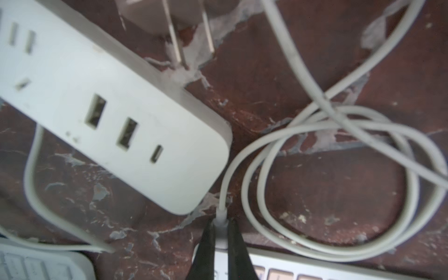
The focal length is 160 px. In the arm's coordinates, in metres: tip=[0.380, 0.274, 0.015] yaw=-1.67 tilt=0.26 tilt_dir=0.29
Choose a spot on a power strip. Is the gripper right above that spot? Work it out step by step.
Power strip: at (75, 81)
Where the gripper would land: (221, 227)
Error right in the picture: about -0.052 m
Error up in the picture: about 0.076 m
Picture right, in the arm's axes = (cos(yaw), sin(yaw)) = (cos(-1.67), sin(-1.67)) = (-0.099, -0.995)
Picture up, in the arm's axes = (-sin(yaw), cos(yaw)) = (0.995, -0.099)
Move = error right * picture right + error up * picture up = -0.052 * (-0.099, -0.995) + 0.076 * (0.995, -0.099) = (0.081, 0.044) m
New position = tip + move = (0.380, 0.274) + (0.081, 0.044) = (0.461, 0.318) m
Length of the move = sqrt(0.081^2 + 0.044^2) = 0.092 m
Lined up (within 0.02 m)? 0.092 >= 0.02, so no
